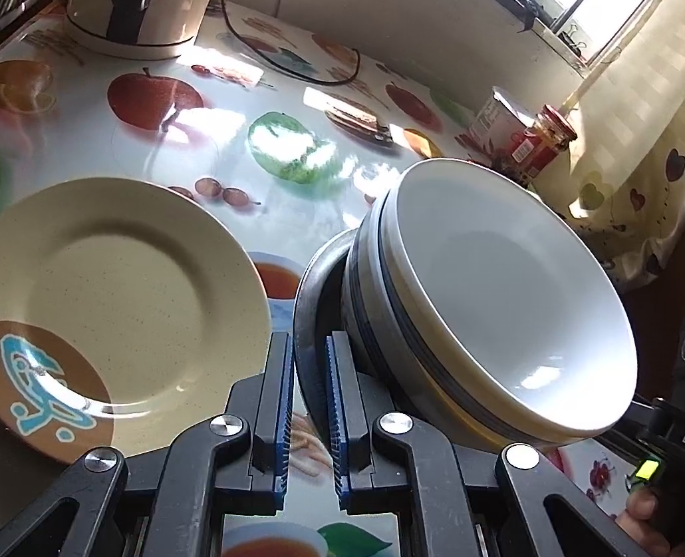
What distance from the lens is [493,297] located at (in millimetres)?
156

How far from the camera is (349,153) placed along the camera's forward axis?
1.241ft

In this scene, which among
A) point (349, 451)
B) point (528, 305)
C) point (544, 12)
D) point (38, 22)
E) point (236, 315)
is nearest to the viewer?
point (349, 451)

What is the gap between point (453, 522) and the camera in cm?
5.4

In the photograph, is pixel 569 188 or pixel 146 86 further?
pixel 569 188

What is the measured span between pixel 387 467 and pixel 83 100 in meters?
0.310

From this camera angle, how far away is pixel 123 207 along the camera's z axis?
7.33 inches

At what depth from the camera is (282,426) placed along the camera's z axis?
3.19 inches

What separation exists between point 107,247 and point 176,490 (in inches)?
6.23

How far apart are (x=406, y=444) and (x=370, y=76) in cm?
55.3

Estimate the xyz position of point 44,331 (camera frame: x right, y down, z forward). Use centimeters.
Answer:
(-12.7, 2.6, 14.2)

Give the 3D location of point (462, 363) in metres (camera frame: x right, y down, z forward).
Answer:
(0.027, 0.020, 0.089)

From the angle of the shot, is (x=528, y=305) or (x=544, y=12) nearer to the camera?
(x=528, y=305)

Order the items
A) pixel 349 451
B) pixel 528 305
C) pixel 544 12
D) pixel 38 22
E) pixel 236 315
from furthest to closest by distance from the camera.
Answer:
pixel 544 12, pixel 38 22, pixel 236 315, pixel 528 305, pixel 349 451

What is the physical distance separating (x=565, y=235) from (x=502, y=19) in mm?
615

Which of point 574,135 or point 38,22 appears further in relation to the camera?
point 574,135

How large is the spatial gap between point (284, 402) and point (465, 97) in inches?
29.23

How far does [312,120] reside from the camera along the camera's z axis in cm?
37.9

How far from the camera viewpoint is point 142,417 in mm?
147

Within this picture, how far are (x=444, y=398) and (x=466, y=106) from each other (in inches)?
29.01

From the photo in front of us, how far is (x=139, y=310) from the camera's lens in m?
0.174

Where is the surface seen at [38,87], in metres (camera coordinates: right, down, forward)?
(-0.227, -0.140, 0.219)

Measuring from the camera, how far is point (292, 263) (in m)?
0.268
